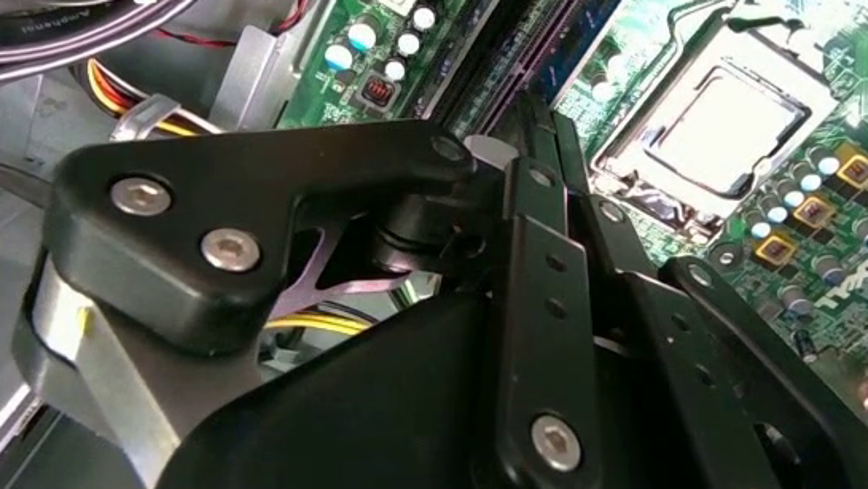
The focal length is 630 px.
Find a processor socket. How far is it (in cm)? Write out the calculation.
Pixel: (742, 97)
Edge pixels: (646, 213), (786, 45)
Size in pixels = √((786 - 646)² + (213 - 45)²) = 219 px
Physical size ≈ 6.7 cm
Depth = focal length × physical size / size in pixels = 630 × 6.7 / 219 = 19.3 cm
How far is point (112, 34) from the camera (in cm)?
13.4
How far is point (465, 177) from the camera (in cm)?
11.3
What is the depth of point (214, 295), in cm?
6.6
